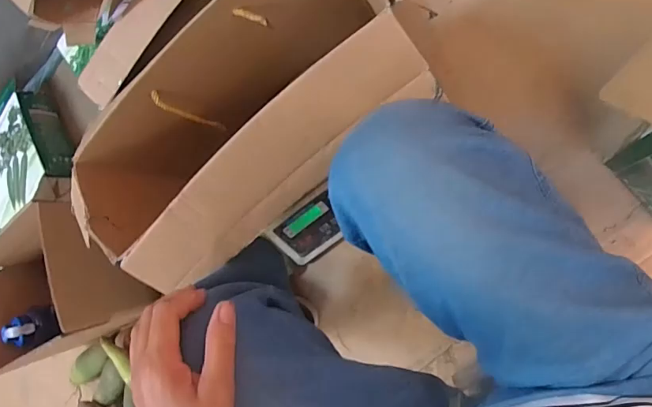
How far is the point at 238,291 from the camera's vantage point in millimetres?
365

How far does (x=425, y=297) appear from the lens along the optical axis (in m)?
0.352

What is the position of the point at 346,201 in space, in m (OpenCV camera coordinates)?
(0.014, -0.001, 0.345)

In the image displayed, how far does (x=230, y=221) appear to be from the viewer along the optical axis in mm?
469

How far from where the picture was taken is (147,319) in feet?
1.042

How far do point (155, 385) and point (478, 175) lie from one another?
248 mm

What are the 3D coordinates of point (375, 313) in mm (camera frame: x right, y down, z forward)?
(77, 174, 756)

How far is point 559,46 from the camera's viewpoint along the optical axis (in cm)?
70.8

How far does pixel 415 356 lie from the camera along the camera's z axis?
2.382 ft

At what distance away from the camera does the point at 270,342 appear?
0.336 meters

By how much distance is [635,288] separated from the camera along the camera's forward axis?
333 mm

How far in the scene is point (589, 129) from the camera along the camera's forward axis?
0.662m

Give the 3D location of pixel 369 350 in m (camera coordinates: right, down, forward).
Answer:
(0.066, 0.237, 0.762)
